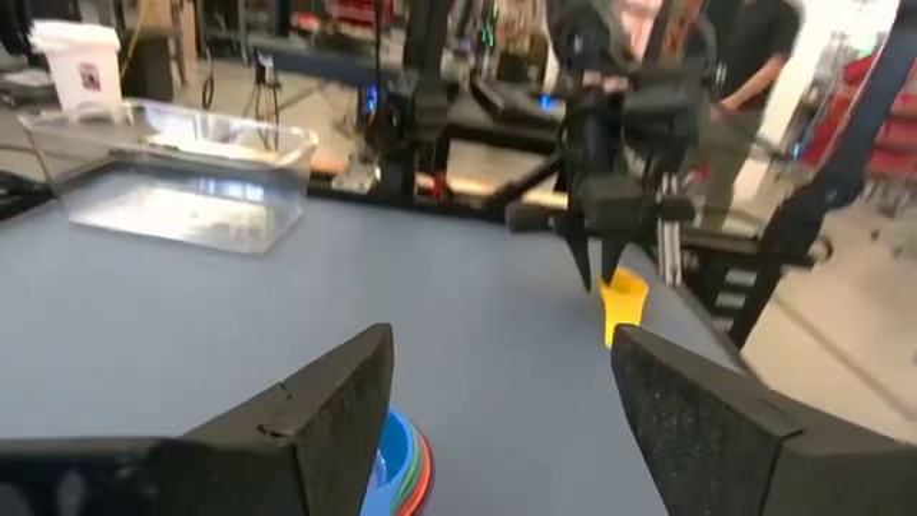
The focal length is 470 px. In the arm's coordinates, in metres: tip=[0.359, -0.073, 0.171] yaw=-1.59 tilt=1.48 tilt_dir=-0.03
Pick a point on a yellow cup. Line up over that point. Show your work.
Yellow cup: at (622, 294)
Where the gripper would land: below the picture
Offset right in the picture ≈ 0.185 m
Offset up in the picture ≈ 0.337 m
Picture right, in the arm's axes = (cos(yaw), sin(yaw)) = (cos(-1.59), sin(-1.59)) = (-0.019, -1.000)
Picture up, in the arm's axes = (-sin(yaw), cos(yaw)) = (1.000, -0.019)
Move = offset right × picture right + offset up × picture up = 0.185 × (-0.019, -1.000) + 0.337 × (1.000, -0.019) = (0.333, -0.191) m
New position = tip + move = (0.359, -0.073) + (0.333, -0.191) = (0.692, -0.264) m
Length of the move = √(0.333² + (-0.191)²) = 0.384 m
Lined up before the move (within 0.02 m)? 0.384 ≥ 0.02, so no
